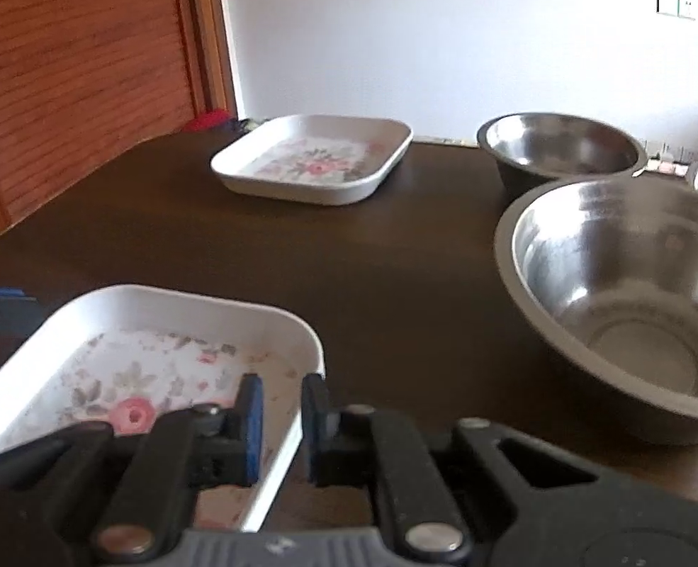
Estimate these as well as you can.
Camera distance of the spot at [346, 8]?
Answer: The camera is 1936 mm from the spot at [346, 8].
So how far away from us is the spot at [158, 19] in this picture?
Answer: Maybe 1084 mm.
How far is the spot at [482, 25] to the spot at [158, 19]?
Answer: ~1261 mm
